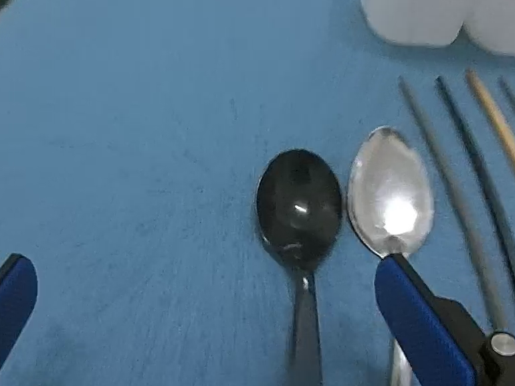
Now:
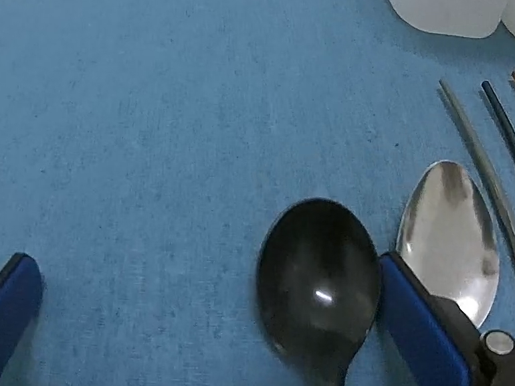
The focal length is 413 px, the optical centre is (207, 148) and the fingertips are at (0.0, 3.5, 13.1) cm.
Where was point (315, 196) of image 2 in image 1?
[293, 149]
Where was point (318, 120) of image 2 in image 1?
[299, 108]
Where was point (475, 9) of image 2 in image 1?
[438, 21]
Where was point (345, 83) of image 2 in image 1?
[323, 82]
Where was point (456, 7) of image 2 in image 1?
[421, 21]
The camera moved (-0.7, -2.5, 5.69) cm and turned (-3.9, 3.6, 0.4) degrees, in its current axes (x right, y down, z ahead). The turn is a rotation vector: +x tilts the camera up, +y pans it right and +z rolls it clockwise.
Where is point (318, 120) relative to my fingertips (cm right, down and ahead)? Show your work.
Same point in image 1: (299, 108)
Lens distortion: small
With the camera's turn undone = (299, 108) rotated by (3.9, -3.6, -0.4) degrees = (272, 79)
Parallax in x = 272 - 318 = -46 px
Pixels from centre = 272 - 207 = 65 px
Depth = (focal length * move right - pixels from centre * move ahead) / parallax = (413 * (-0.7) - 65 * 5.69) / (-46) = (-289.1 - 369.85) / (-46) = -658.95 / (-46) = 14.3 cm
Right of the camera = (x - centre x) * depth / focal length = (318 - 207) * 14.3 / 413 = 3.8 cm
Down from the camera = (y - centre y) * depth / focal length = (120 - 148) * 14.3 / 413 = -1.0 cm
Offset = (right, down, depth) - fingertips = (3.8, -1.0, 14.3) - (0.0, 3.5, 13.1) = (3.8, -4.5, 1.2) cm
Between the fingers? no
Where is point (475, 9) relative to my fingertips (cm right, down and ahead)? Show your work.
Same point in image 1: (438, 21)
Lens distortion: too large to triangulate
Depth ~ 16.4 cm
Right of the camera ~ 13.2 cm
Down from the camera ~ -6.9 cm
Offset = (right, down, depth) - fingertips = (13.2, -6.9, 16.4) - (0.0, 3.5, 13.1) = (13.2, -10.4, 3.3) cm
Between the fingers? no
